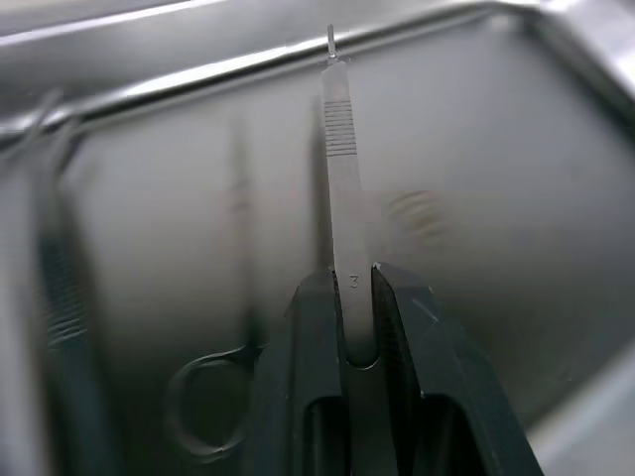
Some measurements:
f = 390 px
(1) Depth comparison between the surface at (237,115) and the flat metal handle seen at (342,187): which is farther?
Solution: That would be the surface at (237,115).
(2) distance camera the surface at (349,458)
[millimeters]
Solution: 61 mm, roughly.
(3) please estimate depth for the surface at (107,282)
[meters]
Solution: The surface at (107,282) sits about 0.114 m away.
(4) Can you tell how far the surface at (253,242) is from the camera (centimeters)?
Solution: 13.0 cm, roughly.
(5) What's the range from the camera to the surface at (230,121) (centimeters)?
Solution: Looks like 15.5 cm.
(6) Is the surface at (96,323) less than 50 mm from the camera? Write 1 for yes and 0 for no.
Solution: 0
